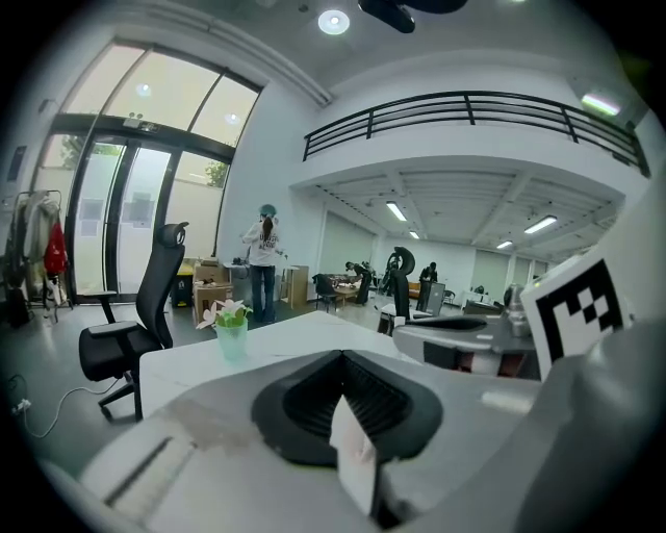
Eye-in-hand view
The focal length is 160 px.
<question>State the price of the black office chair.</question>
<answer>I can't tell the chair's price from the photo.</answer>
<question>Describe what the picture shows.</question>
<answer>A wide-angle view of a bright, high-ceilinged workspace with white tables, a black office chair, glass doors, a balcony railing and someone standing near the wall.</answer>
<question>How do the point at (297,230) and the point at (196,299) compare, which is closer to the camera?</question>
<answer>the point at (196,299)</answer>
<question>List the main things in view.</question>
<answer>office chair, potted flowers, table, glass doors, clothes rack, railing, person</answer>
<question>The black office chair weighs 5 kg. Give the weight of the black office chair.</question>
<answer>The black office chair weighs 5 kg.</answer>
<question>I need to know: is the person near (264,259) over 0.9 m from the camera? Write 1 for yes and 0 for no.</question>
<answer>1</answer>
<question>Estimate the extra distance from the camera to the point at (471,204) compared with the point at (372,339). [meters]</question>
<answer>approximately 1.93 m</answer>
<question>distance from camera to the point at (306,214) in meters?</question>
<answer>approximately 3.35 m</answer>
